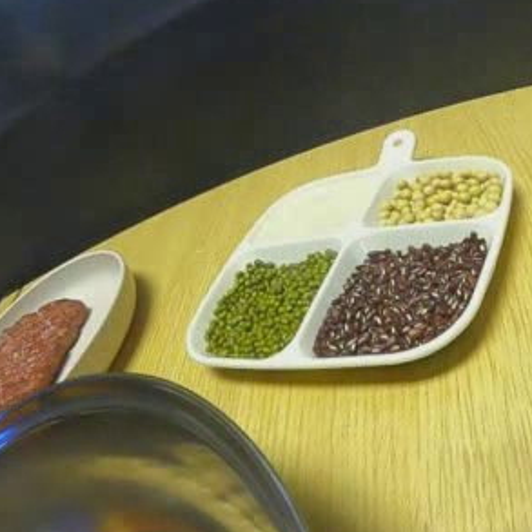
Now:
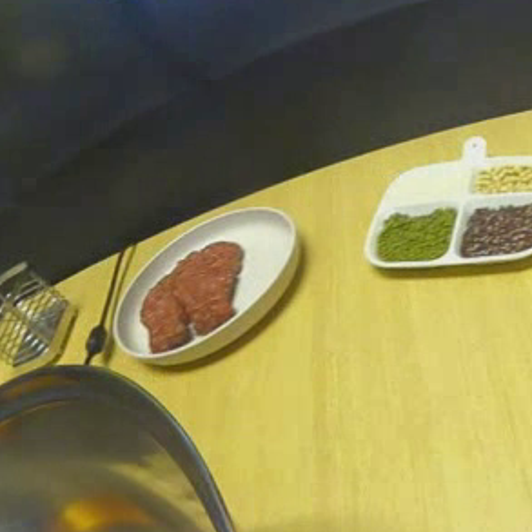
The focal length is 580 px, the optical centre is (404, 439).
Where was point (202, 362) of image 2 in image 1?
hidden
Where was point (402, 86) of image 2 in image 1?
[316, 64]
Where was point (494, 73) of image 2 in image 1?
[451, 39]
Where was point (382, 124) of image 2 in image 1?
[294, 120]
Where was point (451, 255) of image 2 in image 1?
[294, 346]
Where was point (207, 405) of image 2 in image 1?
out of view
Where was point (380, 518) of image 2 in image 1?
out of view
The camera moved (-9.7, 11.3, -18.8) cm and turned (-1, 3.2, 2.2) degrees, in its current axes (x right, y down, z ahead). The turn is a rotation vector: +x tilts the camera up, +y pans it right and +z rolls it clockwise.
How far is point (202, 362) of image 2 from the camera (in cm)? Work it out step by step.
Match in image 1: hidden, so can't triangulate
Depth: about 49.0 cm
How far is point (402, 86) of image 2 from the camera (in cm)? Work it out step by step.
Match in image 1: (316, 64)
Lens distortion: too large to triangulate
Depth: about 53.5 cm
